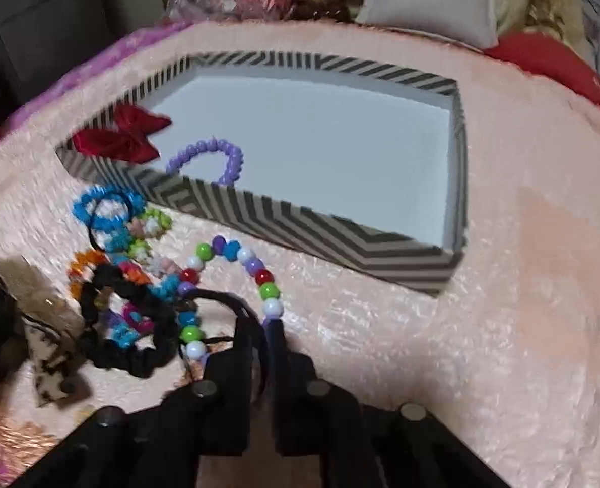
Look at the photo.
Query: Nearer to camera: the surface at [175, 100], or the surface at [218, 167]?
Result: surface at [218, 167]
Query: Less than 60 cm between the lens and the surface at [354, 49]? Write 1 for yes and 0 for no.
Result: 1
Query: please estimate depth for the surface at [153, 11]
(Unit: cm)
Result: 114.0
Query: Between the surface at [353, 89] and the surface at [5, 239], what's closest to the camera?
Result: surface at [5, 239]
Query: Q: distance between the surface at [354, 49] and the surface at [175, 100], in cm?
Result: 29.6
